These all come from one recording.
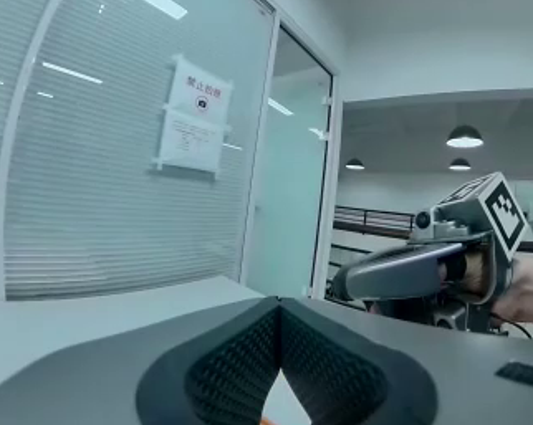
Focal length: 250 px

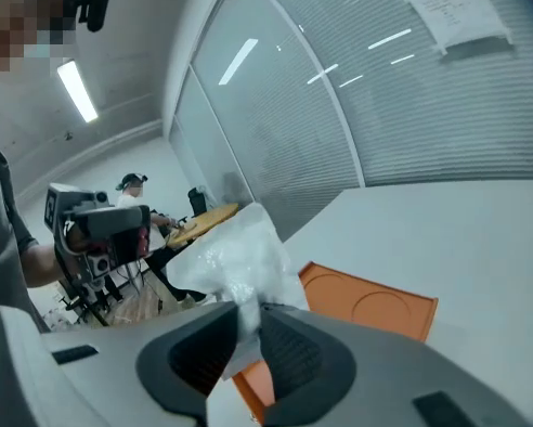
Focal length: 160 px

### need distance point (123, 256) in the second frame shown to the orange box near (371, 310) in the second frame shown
Roughly 0.36 m in a straight line.

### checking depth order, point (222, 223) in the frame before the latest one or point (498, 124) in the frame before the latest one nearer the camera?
point (222, 223) in the frame before the latest one

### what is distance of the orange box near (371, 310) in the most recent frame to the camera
The orange box near (371, 310) in the most recent frame sits about 0.20 m away.

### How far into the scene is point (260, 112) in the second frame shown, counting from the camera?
About 1.07 m from the camera.

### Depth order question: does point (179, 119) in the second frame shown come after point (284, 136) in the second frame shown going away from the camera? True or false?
True

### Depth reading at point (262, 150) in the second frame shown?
Depth: 1.26 m.

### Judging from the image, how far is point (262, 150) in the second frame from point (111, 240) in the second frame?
Straight line: 1.23 m.

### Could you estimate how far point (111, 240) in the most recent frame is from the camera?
Roughly 0.16 m from the viewpoint.

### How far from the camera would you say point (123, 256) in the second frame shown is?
Somewhere near 0.17 m.

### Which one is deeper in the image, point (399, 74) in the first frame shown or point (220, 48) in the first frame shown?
That's point (399, 74) in the first frame shown.

